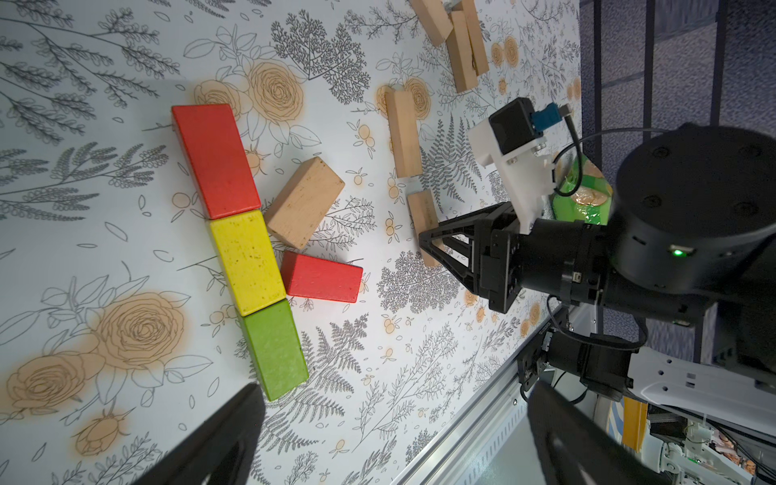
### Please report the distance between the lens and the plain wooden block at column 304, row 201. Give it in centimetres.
19.2 centimetres.

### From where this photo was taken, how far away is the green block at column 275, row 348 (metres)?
0.186 metres.

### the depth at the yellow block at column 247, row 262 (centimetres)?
17.2 centimetres.

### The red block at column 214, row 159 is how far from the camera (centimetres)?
15.8 centimetres.

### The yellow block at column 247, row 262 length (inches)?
2.3 inches.

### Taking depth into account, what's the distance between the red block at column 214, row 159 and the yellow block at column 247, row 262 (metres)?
0.060 metres.

